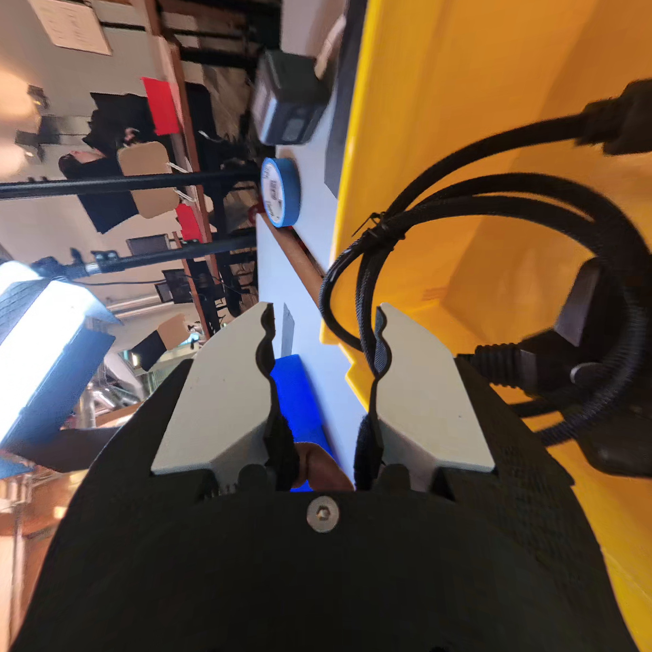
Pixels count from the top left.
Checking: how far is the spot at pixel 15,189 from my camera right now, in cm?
Around 89 centimeters.
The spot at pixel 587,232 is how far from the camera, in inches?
Around 3 inches.
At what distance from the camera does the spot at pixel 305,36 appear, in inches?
Around 11 inches.
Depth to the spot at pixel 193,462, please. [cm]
Around 6 centimeters.
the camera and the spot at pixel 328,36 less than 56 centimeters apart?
Yes.
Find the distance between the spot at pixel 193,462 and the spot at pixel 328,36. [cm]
Around 33 centimeters.
